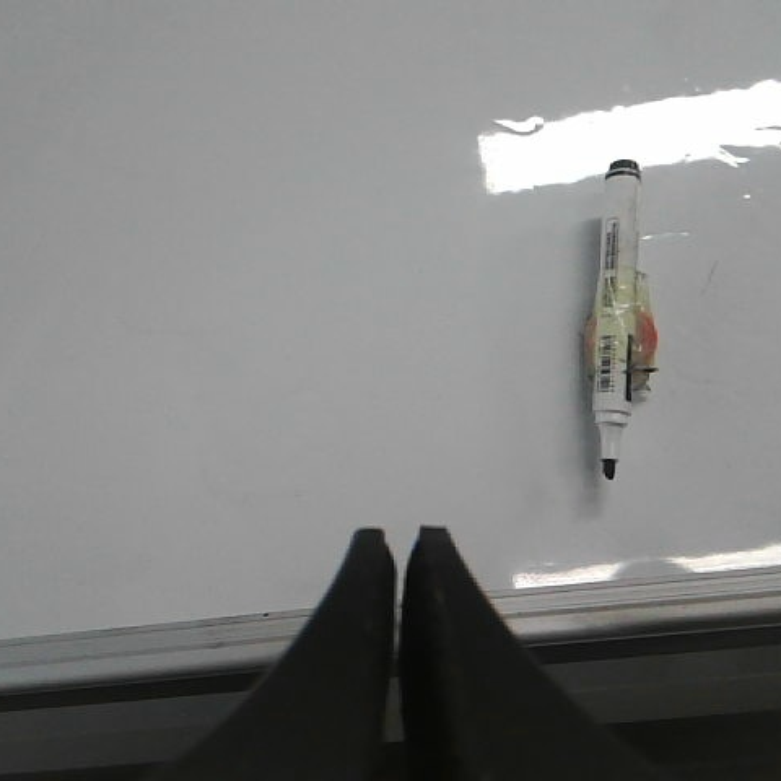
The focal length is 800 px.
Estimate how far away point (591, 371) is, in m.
0.33
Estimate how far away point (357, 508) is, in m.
0.33
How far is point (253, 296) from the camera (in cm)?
36.5
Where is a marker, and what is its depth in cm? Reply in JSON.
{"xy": [622, 342], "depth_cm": 32.5}
